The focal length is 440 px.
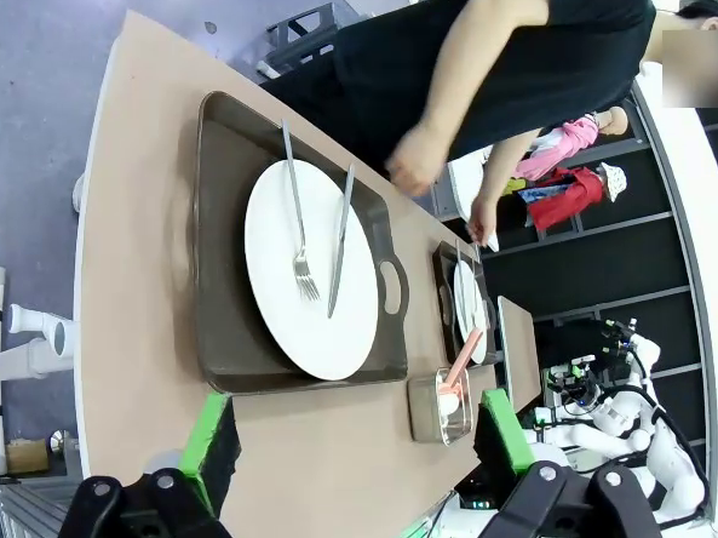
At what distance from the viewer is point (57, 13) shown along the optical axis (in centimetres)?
92.4

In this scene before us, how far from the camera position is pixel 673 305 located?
2.856 m

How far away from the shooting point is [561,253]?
330.9 centimetres

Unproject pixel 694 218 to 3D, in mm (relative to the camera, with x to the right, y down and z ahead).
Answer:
(2597, -406, 2692)

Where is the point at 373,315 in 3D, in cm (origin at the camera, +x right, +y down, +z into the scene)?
(1.9, 6.2, 58.4)

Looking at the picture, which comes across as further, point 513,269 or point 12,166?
point 513,269

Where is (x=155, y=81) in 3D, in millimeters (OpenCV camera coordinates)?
(-191, -178, 359)

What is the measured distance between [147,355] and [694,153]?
3880 mm

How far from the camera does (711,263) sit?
2.598 metres

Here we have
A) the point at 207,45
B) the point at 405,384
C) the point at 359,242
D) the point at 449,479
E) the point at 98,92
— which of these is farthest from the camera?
the point at 207,45

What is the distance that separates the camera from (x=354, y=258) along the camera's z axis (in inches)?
22.85

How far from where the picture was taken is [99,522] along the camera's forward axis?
7.4 centimetres

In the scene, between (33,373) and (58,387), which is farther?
(58,387)

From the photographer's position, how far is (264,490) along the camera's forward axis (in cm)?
36.9

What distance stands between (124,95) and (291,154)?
0.642 feet

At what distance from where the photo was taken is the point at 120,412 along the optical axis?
0.269 meters

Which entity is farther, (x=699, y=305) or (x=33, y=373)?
(x=699, y=305)

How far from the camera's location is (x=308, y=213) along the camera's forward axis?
0.510 meters

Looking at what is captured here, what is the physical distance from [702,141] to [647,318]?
60.86 inches

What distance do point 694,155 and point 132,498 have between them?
3936 millimetres

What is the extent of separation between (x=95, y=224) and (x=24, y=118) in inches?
36.37

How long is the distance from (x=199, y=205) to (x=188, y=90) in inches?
5.29

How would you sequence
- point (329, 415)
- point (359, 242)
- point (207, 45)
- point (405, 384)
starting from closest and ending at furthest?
1. point (329, 415)
2. point (359, 242)
3. point (405, 384)
4. point (207, 45)
